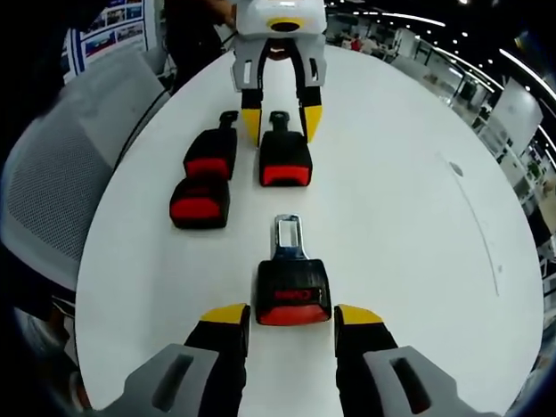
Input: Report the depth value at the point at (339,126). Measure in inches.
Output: Looks like 10.7 in.
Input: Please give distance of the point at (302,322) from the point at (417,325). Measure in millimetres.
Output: Straight line: 122 mm.
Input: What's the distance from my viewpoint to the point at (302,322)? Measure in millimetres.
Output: Roughly 107 mm from the viewpoint.
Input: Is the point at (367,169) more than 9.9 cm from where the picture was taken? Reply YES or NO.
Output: YES.
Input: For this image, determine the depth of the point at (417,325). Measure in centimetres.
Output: I'd say 11.7 cm.
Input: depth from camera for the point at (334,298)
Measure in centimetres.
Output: Depth: 13.7 cm.
